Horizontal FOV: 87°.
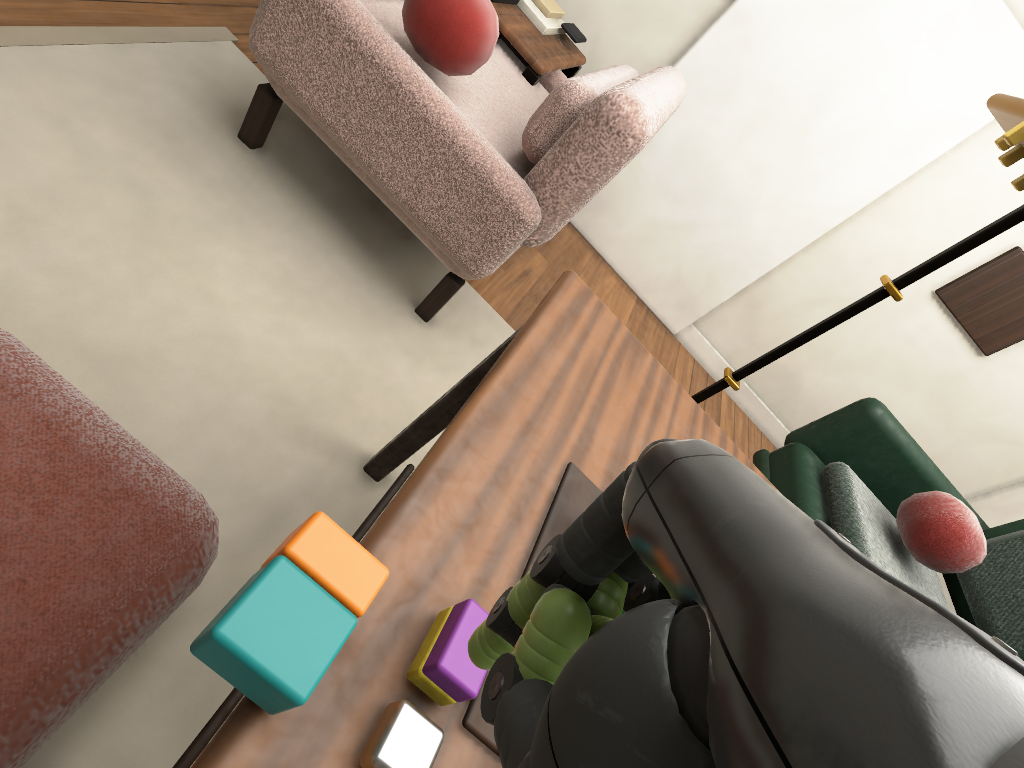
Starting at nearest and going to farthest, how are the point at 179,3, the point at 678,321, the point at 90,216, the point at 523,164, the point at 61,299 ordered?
1. the point at 61,299
2. the point at 90,216
3. the point at 523,164
4. the point at 179,3
5. the point at 678,321

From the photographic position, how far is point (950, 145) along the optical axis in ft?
7.531

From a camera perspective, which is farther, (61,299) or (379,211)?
(379,211)

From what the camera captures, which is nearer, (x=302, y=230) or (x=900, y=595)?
(x=900, y=595)

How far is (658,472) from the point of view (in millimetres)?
125

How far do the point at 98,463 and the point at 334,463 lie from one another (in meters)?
0.592

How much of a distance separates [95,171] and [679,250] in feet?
8.272

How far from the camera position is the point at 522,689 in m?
0.131

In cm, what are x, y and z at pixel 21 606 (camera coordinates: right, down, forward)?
(-57.3, 26.0, 62.6)

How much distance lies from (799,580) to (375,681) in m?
0.390

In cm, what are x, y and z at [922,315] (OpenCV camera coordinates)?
(209.1, -34.9, 272.7)

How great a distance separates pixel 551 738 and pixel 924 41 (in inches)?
118.45

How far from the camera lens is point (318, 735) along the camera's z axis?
13.83 inches

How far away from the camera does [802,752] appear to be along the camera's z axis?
0.063 metres

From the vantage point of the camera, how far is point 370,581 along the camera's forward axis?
369 mm

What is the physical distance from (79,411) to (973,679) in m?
0.983

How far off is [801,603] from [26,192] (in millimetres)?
1615

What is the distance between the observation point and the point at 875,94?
7.522 feet

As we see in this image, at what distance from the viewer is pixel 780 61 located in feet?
7.693

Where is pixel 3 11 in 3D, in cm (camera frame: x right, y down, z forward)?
(-131.6, -96.4, 138.5)

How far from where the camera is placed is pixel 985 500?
120.57 inches

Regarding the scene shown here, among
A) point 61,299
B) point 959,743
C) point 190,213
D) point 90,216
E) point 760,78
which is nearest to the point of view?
point 959,743

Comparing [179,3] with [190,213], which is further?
[179,3]
